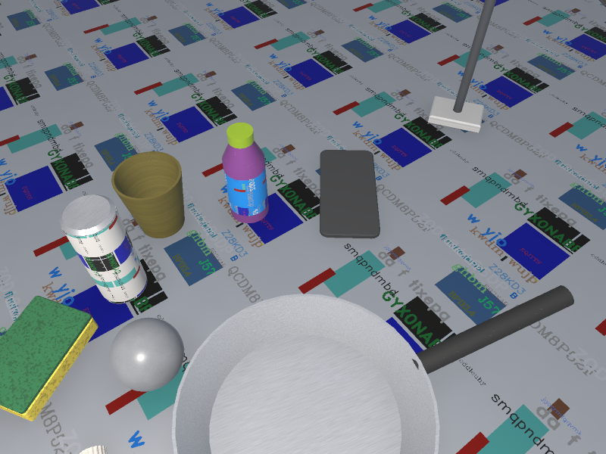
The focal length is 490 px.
How far is the point at (x=513, y=403) to the cup at (x=151, y=182) (millimetres)? Roughly is fine. Spell it out.
four hundred eighty-eight millimetres
Does the can at (x=104, y=247) sit beyond the 1100 millimetres mark from the camera? (yes/no)
no
distance camera the sponge at (x=40, y=354)
In millimetres, please. Roughly is fine. Spell it out.
four hundred ninety-four millimetres
how far behind the point at (x=371, y=371), depth-wise, is the cup at (x=151, y=182) (millimetres)? Roughly is fine. Spell it out.
one hundred eighteen millimetres
